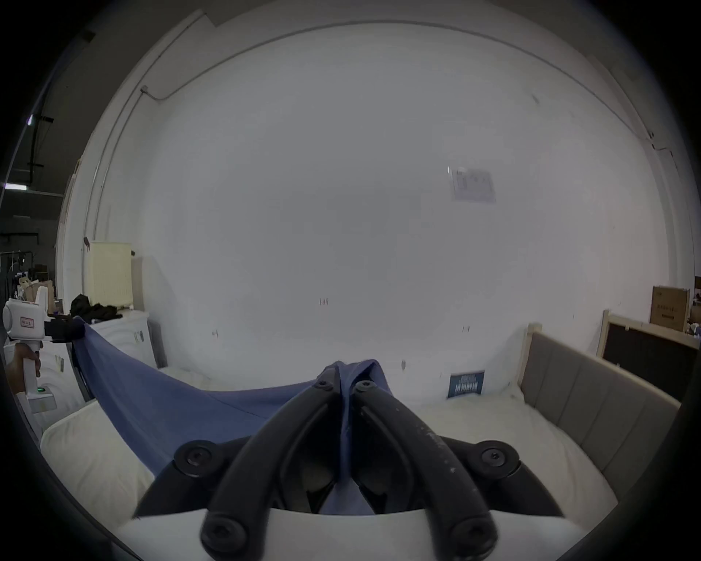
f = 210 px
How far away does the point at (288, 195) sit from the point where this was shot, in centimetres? About 87.3 centimetres from the camera.
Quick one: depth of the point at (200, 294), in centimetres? 97.3 centimetres, roughly.
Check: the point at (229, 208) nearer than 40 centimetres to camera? No
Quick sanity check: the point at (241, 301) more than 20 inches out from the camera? Yes
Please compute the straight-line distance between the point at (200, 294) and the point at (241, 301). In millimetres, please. Close to 310 millimetres.
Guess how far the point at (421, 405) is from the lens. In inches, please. About 30.1 inches from the camera.
